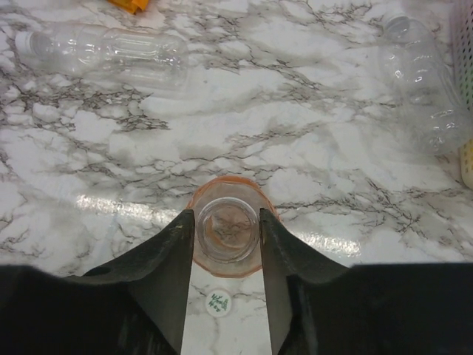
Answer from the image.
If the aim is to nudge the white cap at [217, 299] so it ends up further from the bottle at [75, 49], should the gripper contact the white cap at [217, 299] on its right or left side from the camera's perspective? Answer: left
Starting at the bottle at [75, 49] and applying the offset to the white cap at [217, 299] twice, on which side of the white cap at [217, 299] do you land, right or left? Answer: right
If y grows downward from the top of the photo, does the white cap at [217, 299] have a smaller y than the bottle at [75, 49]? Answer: no
